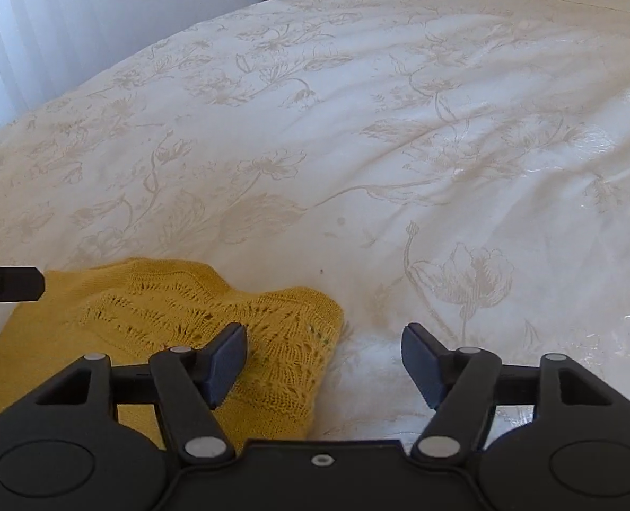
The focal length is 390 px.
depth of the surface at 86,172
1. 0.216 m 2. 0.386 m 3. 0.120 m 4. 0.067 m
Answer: 2. 0.386 m
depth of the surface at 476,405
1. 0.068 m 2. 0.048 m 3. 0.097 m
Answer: 1. 0.068 m
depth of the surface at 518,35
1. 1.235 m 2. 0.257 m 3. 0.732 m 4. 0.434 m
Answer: 4. 0.434 m
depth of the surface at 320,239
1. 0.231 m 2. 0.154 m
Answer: 1. 0.231 m
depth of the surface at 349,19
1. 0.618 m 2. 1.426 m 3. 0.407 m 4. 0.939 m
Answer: 1. 0.618 m
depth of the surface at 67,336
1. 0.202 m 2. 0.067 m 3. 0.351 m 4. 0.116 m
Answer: 1. 0.202 m
